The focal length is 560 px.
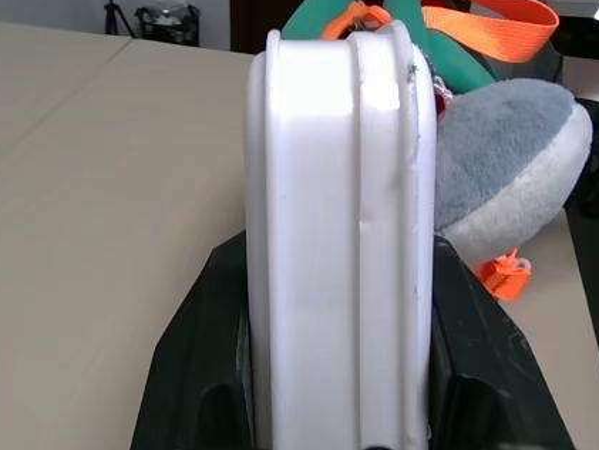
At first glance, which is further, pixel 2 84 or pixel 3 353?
pixel 2 84

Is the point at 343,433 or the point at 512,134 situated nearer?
the point at 343,433

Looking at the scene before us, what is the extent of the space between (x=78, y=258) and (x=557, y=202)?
38.3 cm

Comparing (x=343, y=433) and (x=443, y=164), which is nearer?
(x=343, y=433)

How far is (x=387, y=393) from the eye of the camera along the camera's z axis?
8.7 centimetres

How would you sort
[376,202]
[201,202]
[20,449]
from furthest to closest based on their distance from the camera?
[201,202]
[20,449]
[376,202]

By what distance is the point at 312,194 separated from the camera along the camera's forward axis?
0.08 meters

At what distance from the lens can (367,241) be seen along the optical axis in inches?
3.31

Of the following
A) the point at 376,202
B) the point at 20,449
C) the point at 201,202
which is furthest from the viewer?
the point at 201,202

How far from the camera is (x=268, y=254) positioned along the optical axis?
0.09 m

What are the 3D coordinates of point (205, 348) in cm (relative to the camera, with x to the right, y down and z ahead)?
(-1.4, 1.9, 8.4)

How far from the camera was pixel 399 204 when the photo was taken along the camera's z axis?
0.275 feet

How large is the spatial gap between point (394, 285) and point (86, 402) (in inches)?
13.39

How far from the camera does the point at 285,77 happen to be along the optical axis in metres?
0.09

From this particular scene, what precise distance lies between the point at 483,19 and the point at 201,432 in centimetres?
27.8

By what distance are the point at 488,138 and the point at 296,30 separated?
4.67 inches

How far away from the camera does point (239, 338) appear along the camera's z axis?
8.6 cm

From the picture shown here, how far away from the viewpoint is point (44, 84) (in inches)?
28.07

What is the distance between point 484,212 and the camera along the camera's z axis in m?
0.23

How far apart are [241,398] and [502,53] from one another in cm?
26.2

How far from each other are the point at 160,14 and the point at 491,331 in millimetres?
2919

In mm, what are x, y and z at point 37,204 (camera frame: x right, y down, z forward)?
(-245, -19, 523)

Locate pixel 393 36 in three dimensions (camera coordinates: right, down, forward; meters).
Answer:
(0.015, -0.030, 0.089)
